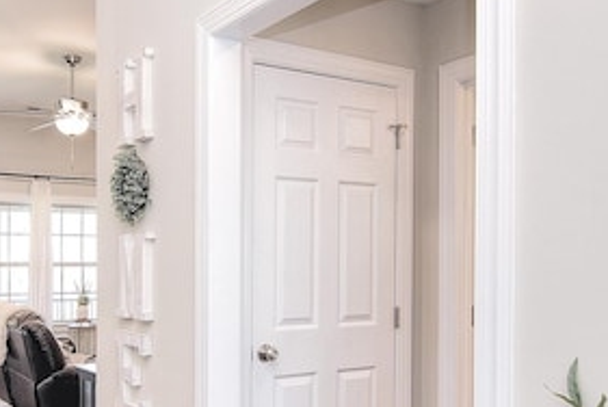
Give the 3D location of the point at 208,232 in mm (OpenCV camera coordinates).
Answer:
(-349, 107, 2419)

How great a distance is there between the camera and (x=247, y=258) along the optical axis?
2727 millimetres

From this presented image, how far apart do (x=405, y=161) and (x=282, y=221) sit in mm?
750

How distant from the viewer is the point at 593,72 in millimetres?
1368

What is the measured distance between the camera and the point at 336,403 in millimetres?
2961

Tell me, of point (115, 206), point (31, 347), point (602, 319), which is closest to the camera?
point (602, 319)

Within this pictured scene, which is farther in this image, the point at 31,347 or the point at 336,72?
the point at 31,347

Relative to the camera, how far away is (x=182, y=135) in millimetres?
2597

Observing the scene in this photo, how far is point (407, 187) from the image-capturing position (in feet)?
10.8

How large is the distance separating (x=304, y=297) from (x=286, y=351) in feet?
0.79

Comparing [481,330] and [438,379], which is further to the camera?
[438,379]

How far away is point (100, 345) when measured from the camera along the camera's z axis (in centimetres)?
308

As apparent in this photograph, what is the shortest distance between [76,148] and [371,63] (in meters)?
6.09

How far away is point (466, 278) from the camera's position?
3.31 metres

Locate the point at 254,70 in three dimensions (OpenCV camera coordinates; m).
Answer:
(-0.22, -0.53, 2.81)

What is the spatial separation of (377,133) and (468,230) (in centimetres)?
62

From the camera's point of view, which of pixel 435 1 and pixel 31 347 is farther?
pixel 31 347

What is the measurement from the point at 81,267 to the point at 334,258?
6.00 meters

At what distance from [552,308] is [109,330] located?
7.16 feet

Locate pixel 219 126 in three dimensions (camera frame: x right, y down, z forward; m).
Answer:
(-0.32, -0.27, 2.47)

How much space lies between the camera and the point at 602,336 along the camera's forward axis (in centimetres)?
132

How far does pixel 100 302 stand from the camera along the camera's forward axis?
122 inches

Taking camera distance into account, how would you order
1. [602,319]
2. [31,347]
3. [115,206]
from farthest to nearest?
1. [31,347]
2. [115,206]
3. [602,319]
